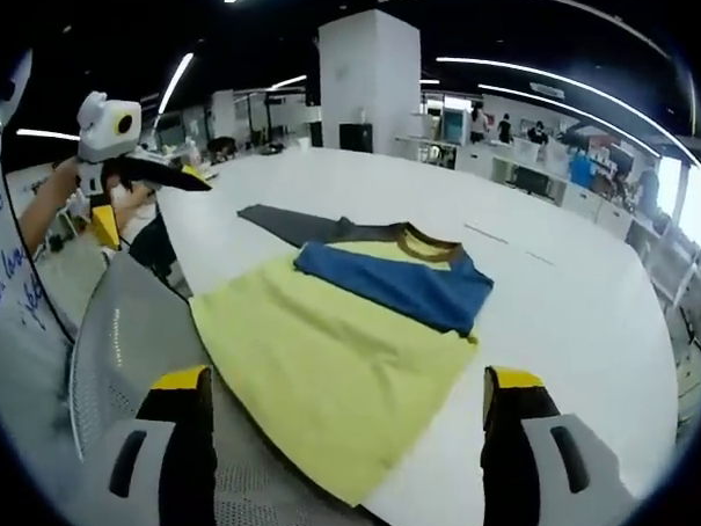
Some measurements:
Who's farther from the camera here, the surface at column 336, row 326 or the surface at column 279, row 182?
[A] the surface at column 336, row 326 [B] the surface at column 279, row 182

B

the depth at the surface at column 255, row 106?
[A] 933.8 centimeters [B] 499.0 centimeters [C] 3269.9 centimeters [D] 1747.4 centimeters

B

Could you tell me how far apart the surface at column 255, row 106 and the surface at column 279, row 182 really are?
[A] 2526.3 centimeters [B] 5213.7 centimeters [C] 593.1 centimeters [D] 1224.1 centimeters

C

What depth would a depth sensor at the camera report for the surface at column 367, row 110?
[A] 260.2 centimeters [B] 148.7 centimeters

A

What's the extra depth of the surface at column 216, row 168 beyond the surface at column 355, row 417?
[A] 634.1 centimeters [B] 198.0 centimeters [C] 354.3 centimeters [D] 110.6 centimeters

D

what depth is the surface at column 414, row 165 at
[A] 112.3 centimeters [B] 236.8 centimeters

A

